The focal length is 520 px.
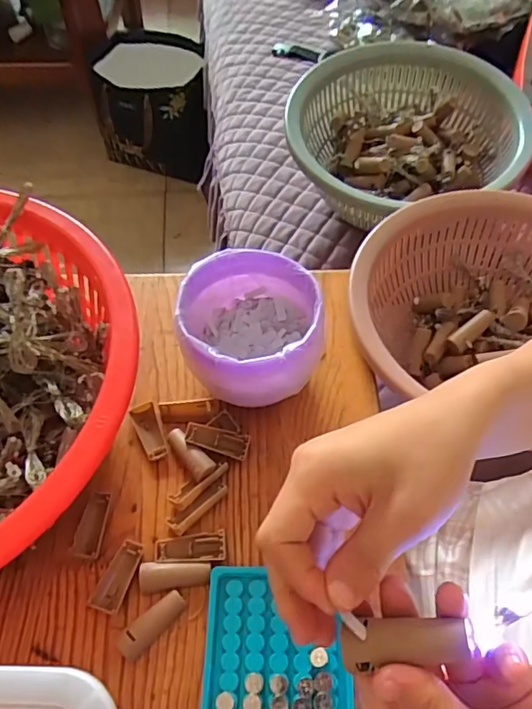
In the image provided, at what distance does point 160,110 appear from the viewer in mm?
1326

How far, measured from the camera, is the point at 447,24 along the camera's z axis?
822mm

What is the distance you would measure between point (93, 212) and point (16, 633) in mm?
1139

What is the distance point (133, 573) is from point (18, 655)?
87 millimetres

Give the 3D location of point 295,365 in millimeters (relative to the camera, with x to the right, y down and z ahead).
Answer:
(21, 10, 378)

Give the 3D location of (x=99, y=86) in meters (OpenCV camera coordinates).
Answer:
(-0.377, -0.601, 1.284)

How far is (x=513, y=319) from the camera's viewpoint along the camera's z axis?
524 millimetres

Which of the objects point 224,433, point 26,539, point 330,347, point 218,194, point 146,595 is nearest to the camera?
point 26,539

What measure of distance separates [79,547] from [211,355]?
16.7cm

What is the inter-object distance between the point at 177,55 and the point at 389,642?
156.4cm

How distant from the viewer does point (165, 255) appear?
1.318 meters

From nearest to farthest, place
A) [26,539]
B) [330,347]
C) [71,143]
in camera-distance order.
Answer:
[26,539] → [330,347] → [71,143]

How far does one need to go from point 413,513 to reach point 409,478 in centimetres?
1.4

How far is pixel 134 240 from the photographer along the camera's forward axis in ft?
4.285

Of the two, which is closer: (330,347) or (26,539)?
(26,539)

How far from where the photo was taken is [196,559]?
1.188 feet

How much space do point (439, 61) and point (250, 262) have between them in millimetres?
464

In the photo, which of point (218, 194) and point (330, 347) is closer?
point (330, 347)

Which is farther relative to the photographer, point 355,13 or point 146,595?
point 355,13

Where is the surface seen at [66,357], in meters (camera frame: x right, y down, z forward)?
(-0.139, 0.004, 0.375)

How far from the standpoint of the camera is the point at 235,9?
43.05 inches

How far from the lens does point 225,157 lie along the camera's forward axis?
865 millimetres

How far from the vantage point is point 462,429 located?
0.216 metres
